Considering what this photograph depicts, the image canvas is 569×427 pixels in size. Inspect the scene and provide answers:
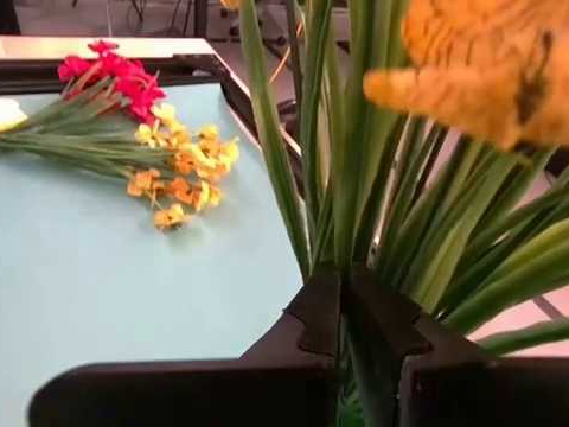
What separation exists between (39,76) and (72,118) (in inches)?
3.80

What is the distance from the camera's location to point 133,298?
0.916ft

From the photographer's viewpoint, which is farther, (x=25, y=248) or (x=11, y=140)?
(x=11, y=140)

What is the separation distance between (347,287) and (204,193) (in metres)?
0.269

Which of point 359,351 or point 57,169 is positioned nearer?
point 359,351

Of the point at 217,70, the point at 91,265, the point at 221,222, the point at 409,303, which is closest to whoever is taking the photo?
the point at 409,303

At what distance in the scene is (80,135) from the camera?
0.359 metres

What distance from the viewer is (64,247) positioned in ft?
0.984

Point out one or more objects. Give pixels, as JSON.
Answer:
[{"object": "blossoms", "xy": [531, 82]}]

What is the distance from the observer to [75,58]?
1.370 feet

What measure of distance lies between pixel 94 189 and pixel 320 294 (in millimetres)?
321

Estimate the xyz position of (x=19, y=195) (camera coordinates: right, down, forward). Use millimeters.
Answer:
(-216, -15, 328)

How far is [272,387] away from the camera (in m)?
0.035

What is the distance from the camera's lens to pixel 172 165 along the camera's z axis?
349 mm

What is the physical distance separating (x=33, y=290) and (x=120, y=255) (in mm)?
58

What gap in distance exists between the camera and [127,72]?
0.403 meters

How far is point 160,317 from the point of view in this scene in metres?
0.272

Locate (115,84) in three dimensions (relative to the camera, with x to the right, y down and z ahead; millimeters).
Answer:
(-172, -132, 404)
